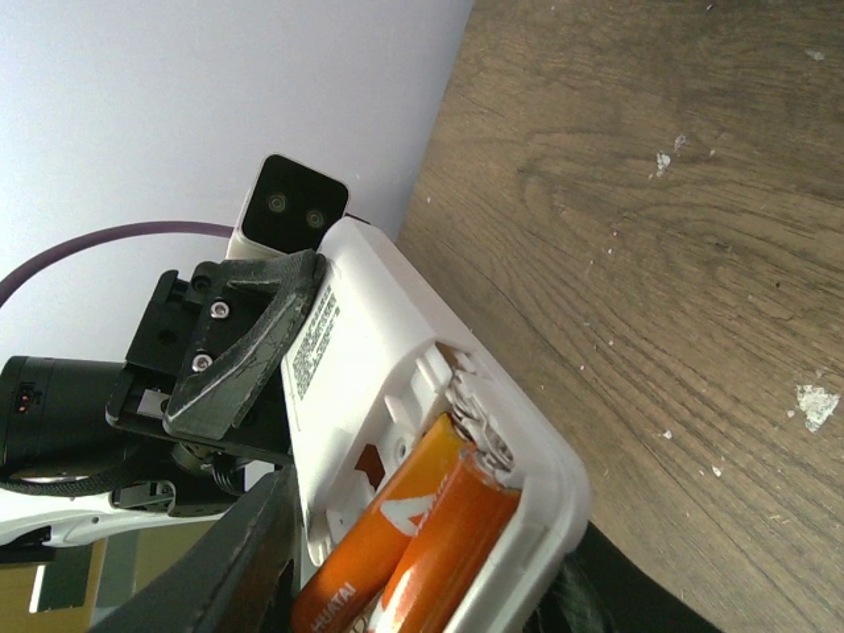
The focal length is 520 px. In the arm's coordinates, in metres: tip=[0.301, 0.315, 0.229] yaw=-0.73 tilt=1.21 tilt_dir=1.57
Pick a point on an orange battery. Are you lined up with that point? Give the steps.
Orange battery: pixel (438, 567)
Where the gripper would land if lowered vertically: (427, 502)
Error right in the image ~ 0.025 m
Error up in the image ~ -0.007 m
Image right, in the arm's axes = (cos(yaw), sin(yaw)) = (cos(-0.73), sin(-0.73)) = (0.745, -0.667)
Image up, in the arm's axes = (-sin(yaw), cos(yaw)) = (0.667, 0.745)
Move = error right * image right + error up * image up = 0.025 * (0.745, -0.667) + (-0.007) * (0.667, 0.745) = (0.014, -0.022) m
Target = tip + move = (0.301, 0.315) + (0.014, -0.022) = (0.315, 0.293) m
Length of the move = sqrt(0.014**2 + (-0.022)**2) = 0.026 m
Lined up (within 0.02 m)? 0.026 >= 0.02, so no
